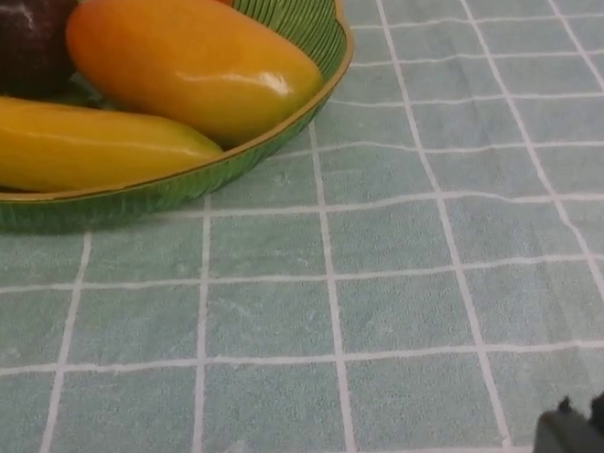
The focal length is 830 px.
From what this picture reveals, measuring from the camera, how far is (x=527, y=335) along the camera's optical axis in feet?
0.957

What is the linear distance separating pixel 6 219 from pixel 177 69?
0.090 metres

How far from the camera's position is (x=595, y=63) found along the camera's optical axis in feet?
1.426

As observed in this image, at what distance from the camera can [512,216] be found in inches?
13.44

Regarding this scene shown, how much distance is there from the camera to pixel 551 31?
0.462 metres

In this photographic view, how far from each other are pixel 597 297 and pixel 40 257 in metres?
0.211

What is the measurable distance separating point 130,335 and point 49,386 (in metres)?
0.033

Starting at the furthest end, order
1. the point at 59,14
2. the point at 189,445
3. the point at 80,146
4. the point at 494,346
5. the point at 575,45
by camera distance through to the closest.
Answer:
the point at 575,45 → the point at 59,14 → the point at 80,146 → the point at 494,346 → the point at 189,445

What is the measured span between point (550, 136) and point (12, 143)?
23.4 centimetres

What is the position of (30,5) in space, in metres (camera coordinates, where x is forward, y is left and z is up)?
(0.364, 0.118, 0.097)

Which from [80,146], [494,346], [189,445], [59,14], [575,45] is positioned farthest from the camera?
[575,45]

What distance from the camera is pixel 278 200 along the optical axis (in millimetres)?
351

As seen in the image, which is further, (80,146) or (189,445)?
(80,146)

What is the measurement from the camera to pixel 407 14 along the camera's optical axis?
0.481 metres

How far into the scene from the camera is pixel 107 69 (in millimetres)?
353

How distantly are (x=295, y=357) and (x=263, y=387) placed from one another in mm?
17

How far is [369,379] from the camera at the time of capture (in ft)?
0.906

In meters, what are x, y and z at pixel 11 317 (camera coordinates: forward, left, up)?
(0.300, 0.107, -0.033)

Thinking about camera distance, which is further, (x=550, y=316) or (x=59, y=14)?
(x=59, y=14)

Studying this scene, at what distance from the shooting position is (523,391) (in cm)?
27.3

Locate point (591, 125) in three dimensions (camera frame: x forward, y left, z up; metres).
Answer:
(0.391, -0.132, 0.046)

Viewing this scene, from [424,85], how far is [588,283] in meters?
0.150

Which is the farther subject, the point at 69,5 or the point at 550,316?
the point at 69,5
